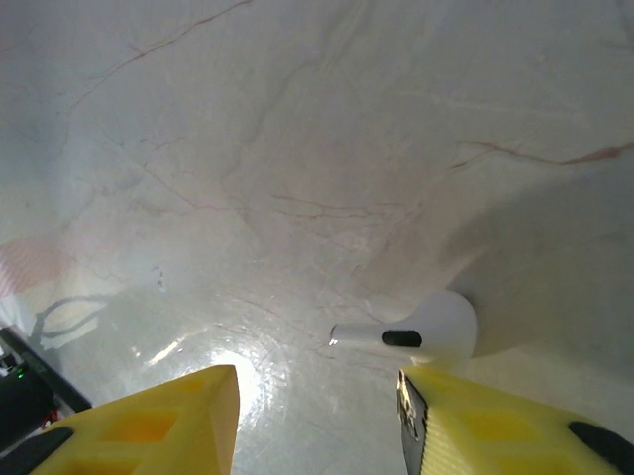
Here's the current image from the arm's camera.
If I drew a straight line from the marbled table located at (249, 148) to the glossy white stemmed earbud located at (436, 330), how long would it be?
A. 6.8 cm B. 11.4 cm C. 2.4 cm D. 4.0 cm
A
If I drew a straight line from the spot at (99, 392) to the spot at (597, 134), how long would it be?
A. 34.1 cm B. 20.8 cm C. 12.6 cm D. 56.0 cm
A
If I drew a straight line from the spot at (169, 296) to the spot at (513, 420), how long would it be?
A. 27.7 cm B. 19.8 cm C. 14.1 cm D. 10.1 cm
C
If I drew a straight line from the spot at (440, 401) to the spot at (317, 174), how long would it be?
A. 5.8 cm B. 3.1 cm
A
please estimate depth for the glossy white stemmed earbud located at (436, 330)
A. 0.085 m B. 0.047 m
A
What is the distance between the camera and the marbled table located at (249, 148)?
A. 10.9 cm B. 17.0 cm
A
